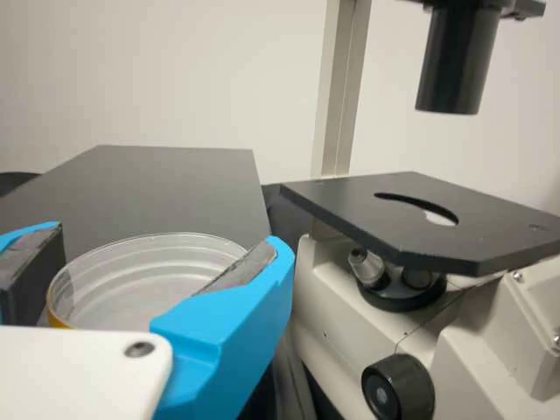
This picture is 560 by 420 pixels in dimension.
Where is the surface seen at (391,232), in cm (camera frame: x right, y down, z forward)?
(7.6, 1.6, 26.0)

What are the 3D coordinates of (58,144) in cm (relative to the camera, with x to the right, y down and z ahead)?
(-55.7, -16.1, 96.6)

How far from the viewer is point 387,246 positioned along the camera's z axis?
24.3cm

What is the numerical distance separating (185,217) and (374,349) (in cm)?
19.4

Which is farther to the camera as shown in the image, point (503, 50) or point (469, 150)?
point (469, 150)

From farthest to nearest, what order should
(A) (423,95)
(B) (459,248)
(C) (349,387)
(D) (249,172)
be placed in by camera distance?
(D) (249,172) → (C) (349,387) → (A) (423,95) → (B) (459,248)

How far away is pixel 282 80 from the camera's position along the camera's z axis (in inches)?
36.22

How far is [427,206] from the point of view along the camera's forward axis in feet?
1.103

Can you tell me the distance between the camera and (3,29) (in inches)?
34.44

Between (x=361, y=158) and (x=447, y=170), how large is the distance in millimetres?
194

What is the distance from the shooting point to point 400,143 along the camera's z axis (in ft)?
2.964

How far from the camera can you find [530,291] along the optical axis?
23.4cm

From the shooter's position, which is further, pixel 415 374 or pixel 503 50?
pixel 503 50

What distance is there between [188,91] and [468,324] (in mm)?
835

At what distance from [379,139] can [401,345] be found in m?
0.696

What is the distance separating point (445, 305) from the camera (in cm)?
30.7

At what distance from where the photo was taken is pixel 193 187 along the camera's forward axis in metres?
0.420

